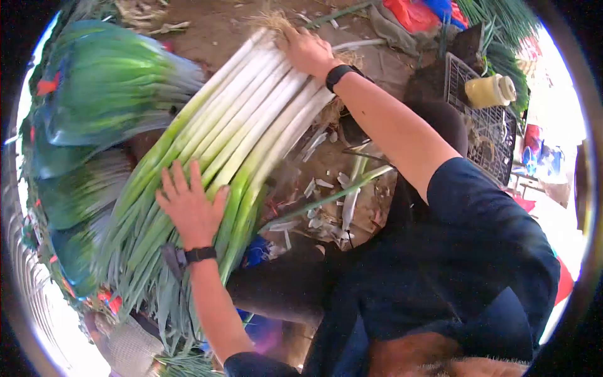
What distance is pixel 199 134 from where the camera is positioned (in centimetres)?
34.7

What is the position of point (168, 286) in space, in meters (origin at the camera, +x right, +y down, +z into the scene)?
(-0.305, 0.235, 0.340)

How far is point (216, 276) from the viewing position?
1.009 ft

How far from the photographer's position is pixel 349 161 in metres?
0.739

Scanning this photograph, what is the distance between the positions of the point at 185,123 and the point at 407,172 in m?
0.431

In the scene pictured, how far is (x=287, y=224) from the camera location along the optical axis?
2.656 feet

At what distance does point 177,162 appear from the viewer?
343 mm

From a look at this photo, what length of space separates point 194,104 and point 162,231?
0.280 m

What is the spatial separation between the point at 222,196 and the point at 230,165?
6.4cm

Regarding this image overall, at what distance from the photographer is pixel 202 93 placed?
346 mm

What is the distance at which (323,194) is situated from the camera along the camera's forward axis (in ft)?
2.556

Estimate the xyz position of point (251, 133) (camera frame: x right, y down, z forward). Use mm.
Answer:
(-86, -106, 356)

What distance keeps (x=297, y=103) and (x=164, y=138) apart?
0.305 m

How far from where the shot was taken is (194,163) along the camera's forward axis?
0.339 metres

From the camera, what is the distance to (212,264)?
1.017ft

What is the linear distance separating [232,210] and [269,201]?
0.436 m

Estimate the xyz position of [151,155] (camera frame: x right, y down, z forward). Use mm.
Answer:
(-329, -75, 345)
